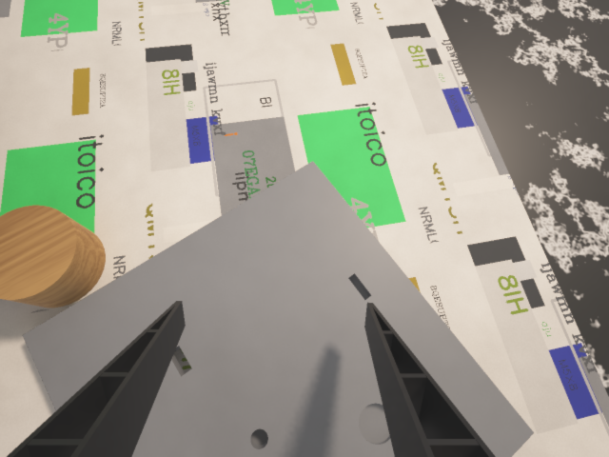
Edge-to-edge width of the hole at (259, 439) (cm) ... 0.9 cm
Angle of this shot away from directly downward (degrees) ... 21°
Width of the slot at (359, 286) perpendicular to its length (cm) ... 0.5 cm
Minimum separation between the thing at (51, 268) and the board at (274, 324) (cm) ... 0.5 cm
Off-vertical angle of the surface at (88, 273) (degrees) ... 0°
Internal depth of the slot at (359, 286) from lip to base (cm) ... 0.7 cm
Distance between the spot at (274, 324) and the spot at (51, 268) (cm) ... 11.7 cm
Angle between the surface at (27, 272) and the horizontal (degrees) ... 0°
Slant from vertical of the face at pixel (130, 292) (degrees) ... 90°
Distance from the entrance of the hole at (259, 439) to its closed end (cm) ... 0.8 cm
